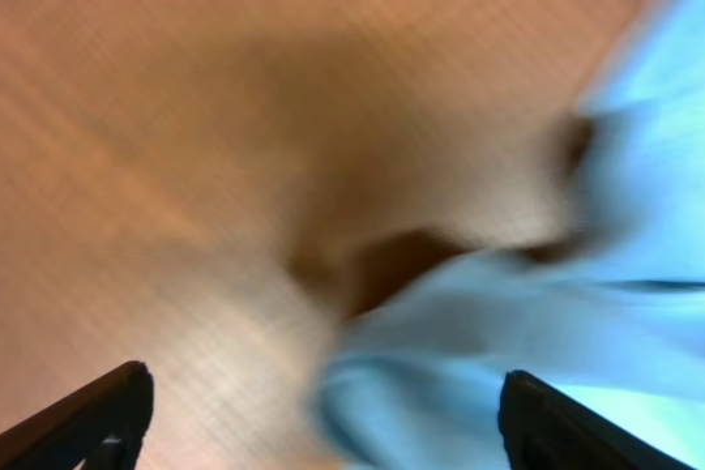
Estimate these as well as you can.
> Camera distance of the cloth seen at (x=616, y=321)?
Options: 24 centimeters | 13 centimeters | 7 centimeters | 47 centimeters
13 centimeters
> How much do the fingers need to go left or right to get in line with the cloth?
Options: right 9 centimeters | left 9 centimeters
right 9 centimeters
